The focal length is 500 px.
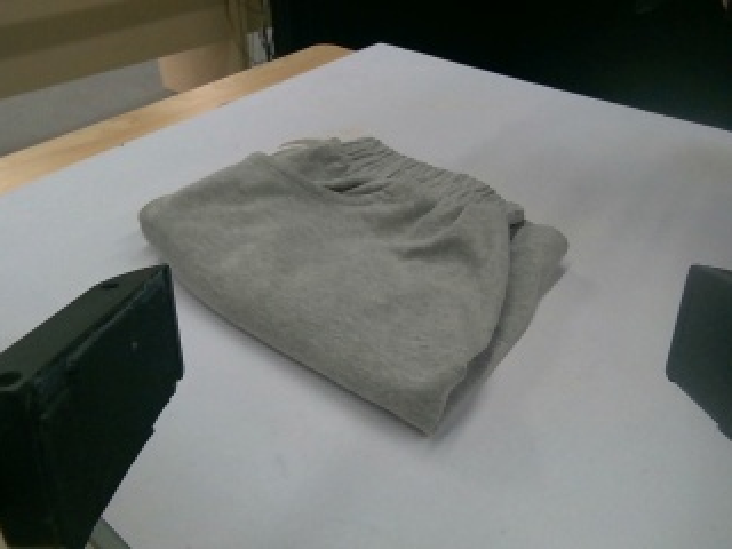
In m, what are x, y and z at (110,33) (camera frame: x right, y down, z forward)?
(-0.782, -0.740, 1.518)

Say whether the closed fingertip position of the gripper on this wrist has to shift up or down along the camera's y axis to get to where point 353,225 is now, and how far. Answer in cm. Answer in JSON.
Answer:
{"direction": "up", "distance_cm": 3.4}

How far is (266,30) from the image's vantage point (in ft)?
6.18

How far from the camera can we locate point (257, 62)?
6.279 feet

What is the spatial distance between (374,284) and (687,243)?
24.3 cm

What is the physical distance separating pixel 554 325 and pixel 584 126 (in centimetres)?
29.1

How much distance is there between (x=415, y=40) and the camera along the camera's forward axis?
119.0 centimetres

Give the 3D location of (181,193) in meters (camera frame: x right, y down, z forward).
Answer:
(-0.114, -0.050, 0.308)

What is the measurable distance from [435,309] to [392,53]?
47.9 centimetres

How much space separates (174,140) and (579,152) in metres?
0.37

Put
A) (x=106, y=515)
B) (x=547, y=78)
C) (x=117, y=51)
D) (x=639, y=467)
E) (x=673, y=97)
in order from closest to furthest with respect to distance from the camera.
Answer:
(x=106, y=515)
(x=639, y=467)
(x=673, y=97)
(x=547, y=78)
(x=117, y=51)

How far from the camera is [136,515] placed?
203 millimetres

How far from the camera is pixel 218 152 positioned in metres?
0.43

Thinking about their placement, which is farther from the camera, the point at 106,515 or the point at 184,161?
the point at 184,161

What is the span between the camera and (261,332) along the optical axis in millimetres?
265

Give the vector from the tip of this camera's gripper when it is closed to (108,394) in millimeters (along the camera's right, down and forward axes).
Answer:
(-47, 15, -41)

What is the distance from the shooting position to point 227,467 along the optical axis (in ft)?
0.72

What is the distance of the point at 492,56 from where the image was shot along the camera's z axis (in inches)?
40.86

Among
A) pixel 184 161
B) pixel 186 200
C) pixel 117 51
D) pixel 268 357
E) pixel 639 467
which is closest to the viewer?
pixel 639 467

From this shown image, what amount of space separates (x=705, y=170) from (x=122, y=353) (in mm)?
506

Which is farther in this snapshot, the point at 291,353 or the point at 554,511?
the point at 291,353

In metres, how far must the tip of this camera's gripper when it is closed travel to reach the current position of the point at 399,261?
0.19

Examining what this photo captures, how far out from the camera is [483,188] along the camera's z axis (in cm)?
33.9

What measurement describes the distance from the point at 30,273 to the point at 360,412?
22.8 cm

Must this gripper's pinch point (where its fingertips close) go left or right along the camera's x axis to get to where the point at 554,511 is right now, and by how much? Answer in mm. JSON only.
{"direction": "right", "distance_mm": 69}

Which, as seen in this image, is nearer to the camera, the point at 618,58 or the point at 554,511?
the point at 554,511

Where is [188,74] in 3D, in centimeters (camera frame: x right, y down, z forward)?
(-74.8, -84.5, 209.5)
